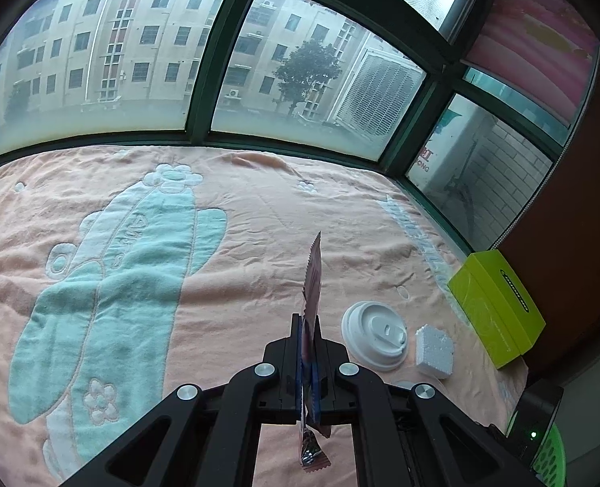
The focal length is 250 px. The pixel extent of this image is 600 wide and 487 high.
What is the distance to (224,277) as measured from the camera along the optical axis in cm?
25.6

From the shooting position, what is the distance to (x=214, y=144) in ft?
1.60

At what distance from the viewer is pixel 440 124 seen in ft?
2.69

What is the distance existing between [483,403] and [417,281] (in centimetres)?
24.0

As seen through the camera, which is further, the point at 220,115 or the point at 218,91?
the point at 220,115

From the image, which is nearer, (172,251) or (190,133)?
(172,251)

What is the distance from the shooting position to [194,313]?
21.5 centimetres

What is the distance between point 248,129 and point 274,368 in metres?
0.57

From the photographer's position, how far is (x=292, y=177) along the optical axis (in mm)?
492

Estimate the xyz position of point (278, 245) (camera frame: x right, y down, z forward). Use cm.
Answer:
(-2.9, 0.3, 33.0)

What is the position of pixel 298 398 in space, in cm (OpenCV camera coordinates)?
(0.0, 4.9, 6.7)

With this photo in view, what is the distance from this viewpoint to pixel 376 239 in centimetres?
43.5

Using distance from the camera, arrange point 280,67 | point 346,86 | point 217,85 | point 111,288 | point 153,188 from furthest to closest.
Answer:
point 346,86 > point 280,67 > point 217,85 > point 153,188 > point 111,288

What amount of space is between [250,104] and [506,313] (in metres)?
0.66

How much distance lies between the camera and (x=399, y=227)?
0.51 metres

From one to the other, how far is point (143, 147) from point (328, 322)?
45.6 centimetres

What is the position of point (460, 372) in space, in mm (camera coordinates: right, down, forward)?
(234, 182, 265)

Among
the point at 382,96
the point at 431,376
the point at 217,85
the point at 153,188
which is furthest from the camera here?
the point at 382,96

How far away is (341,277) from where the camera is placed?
32.7 centimetres

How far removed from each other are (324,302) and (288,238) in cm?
10.8

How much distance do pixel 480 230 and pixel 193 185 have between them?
124.3 centimetres

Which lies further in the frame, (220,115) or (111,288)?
(220,115)

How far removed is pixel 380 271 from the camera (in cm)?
36.8
